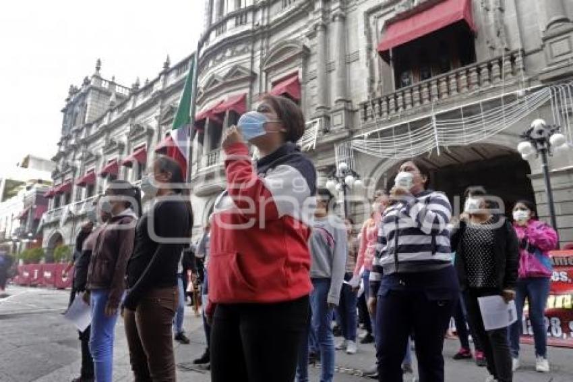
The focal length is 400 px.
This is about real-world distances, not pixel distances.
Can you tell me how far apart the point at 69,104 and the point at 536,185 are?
3399 cm

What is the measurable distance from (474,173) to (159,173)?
10544mm

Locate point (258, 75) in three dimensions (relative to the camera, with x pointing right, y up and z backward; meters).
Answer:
(-1.01, 4.17, -14.52)

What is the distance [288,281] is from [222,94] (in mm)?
14248

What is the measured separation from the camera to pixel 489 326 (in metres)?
3.11

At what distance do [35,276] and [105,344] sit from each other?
24.0 meters

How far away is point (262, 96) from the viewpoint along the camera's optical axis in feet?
6.56

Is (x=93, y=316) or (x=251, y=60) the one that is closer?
(x=93, y=316)

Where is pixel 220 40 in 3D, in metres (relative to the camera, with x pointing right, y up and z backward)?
(-2.55, 5.85, -15.62)

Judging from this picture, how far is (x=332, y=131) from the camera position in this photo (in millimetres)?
11492

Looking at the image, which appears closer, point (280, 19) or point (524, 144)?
point (524, 144)

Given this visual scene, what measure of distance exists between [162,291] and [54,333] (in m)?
5.02

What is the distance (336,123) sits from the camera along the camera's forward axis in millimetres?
11523

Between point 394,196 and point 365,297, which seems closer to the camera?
point 394,196

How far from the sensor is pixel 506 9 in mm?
9391

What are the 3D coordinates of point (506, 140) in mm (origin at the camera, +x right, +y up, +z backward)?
(4699, 1087, -8594)

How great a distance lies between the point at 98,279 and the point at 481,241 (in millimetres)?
3142

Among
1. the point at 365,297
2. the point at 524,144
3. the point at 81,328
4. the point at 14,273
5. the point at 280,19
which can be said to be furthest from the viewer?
the point at 14,273

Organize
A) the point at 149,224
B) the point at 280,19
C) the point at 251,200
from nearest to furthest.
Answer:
the point at 251,200 < the point at 149,224 < the point at 280,19

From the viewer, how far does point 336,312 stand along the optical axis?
580 centimetres

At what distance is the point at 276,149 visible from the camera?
1.87 meters

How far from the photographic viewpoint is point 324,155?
1165cm

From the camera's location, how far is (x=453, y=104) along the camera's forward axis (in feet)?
30.6
